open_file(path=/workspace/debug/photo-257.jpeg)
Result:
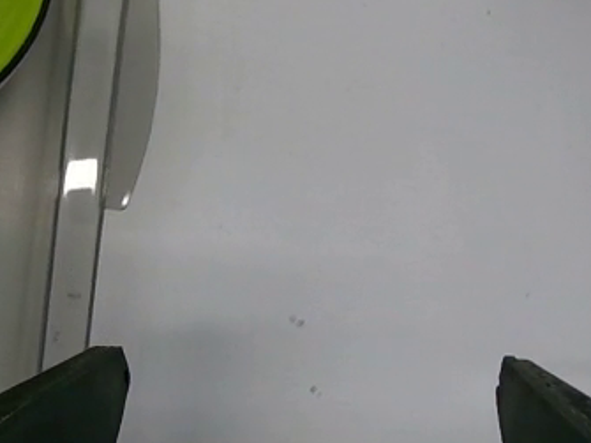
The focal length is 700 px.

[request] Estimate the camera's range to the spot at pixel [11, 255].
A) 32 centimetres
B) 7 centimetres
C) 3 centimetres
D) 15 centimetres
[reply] A
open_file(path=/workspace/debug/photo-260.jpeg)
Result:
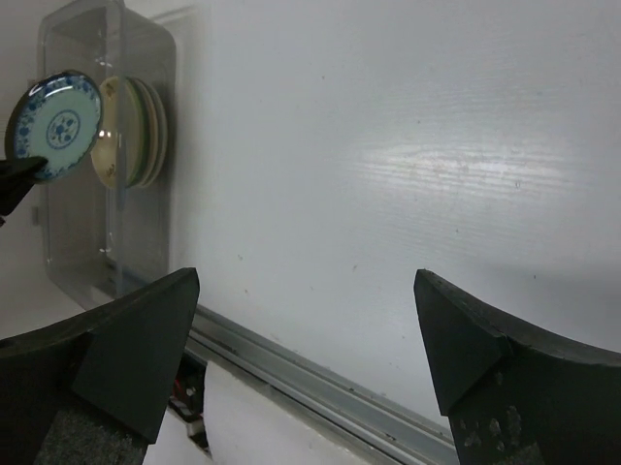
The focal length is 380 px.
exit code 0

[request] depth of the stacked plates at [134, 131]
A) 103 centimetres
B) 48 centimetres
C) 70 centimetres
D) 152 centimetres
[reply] B
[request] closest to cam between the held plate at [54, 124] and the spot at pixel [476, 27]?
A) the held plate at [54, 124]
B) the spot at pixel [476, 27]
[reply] B
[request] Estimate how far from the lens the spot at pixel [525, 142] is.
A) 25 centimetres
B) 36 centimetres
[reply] A
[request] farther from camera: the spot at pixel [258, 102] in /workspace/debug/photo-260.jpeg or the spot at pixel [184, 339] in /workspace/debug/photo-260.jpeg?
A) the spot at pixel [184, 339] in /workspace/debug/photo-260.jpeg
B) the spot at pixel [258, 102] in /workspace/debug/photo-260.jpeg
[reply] B
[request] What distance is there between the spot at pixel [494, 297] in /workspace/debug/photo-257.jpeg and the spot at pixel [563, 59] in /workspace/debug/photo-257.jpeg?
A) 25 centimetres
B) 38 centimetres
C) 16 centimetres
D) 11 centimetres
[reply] C
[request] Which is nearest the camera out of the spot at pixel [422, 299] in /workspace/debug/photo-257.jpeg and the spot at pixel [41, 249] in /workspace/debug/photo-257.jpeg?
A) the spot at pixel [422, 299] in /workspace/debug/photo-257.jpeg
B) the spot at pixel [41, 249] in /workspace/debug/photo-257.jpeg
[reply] B
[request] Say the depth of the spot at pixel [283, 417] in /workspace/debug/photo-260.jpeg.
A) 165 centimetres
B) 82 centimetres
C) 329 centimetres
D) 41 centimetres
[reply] D
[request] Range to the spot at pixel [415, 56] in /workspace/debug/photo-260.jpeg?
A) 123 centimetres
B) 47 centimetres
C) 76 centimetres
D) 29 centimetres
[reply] D
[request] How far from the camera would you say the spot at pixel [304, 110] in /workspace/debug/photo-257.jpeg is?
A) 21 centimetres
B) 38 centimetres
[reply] B
